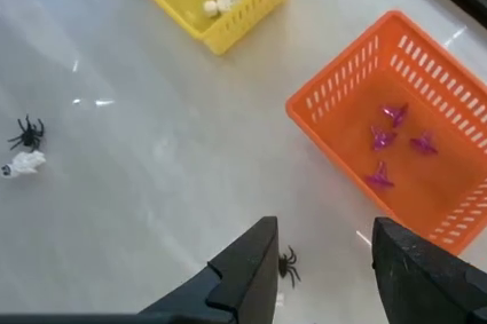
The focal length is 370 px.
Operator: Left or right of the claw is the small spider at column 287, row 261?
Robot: left
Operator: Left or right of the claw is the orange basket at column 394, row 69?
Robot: right
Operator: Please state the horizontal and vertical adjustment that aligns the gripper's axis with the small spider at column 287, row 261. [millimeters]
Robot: 21 mm to the left, 111 mm down
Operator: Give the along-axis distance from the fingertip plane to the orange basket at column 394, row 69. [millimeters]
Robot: 229 mm
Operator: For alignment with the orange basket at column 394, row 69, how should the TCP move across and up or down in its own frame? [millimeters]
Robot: 69 mm to the right, 30 mm up
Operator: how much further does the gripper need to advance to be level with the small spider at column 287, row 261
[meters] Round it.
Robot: 0.16 m
